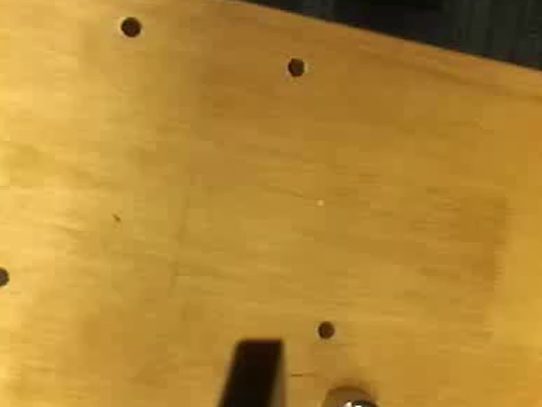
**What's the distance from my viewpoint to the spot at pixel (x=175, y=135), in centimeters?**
51.1 cm

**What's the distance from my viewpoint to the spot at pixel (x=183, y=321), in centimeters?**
51.6 cm

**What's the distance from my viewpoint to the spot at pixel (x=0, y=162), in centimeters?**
50.0 cm

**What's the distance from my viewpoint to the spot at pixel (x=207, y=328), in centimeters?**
51.8 cm

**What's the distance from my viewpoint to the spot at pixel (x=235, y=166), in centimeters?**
51.6 cm

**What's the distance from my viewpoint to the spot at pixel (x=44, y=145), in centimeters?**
50.3 cm

